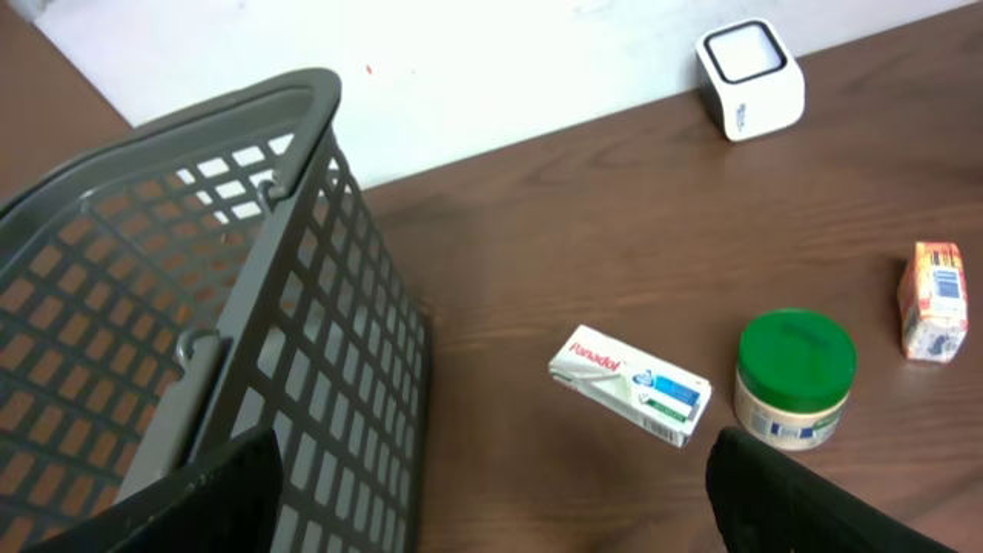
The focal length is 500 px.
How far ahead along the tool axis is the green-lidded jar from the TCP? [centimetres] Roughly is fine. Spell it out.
Eighteen centimetres
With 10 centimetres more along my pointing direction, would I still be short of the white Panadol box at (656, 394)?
Yes
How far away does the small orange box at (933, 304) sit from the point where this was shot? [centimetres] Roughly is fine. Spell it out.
Thirty-four centimetres
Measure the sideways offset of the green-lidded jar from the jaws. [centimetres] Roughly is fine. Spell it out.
Right: nineteen centimetres
